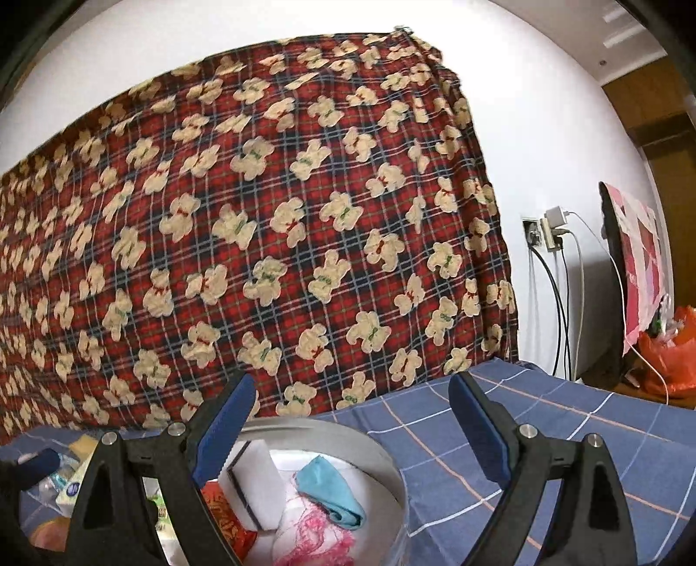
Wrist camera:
Measured from the camera, the teal cloth @ (336, 492) is 165 millimetres away.
The distance of pixel (381, 237) from the teal cloth @ (336, 492) is about 396 millimetres.
Pixel (528, 278) appears at a camera distance of 563 millimetres.
In this image, the depth of pixel (169, 235) is roughly 351 millimetres.
